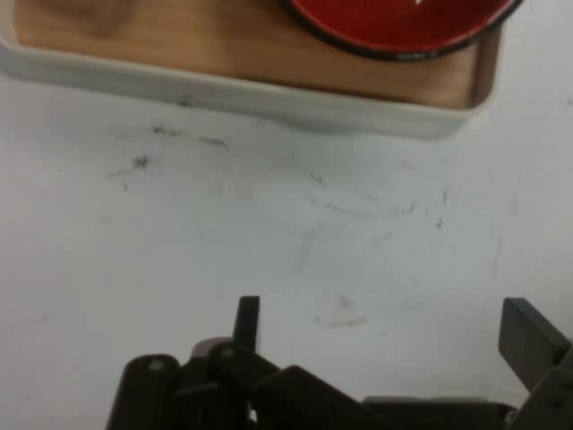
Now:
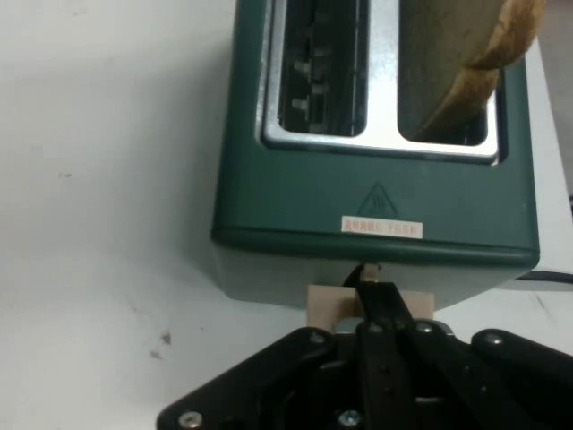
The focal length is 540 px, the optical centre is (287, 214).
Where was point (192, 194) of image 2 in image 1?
out of view
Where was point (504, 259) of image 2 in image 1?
out of view
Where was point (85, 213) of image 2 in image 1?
out of view
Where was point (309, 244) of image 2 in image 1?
out of view
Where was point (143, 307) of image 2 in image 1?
out of view
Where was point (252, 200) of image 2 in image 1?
out of view
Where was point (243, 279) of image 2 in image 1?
out of view
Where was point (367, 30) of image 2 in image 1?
out of view
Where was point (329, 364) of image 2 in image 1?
moved
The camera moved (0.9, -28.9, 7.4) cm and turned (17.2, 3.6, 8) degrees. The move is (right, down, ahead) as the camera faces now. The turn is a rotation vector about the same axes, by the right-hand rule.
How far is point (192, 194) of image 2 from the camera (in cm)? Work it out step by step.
In image 1: out of view, so can't triangulate
Estimated depth: about 37.7 cm
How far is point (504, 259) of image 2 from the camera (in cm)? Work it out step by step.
In image 1: out of view, so can't triangulate
Estimated depth: about 20.8 cm
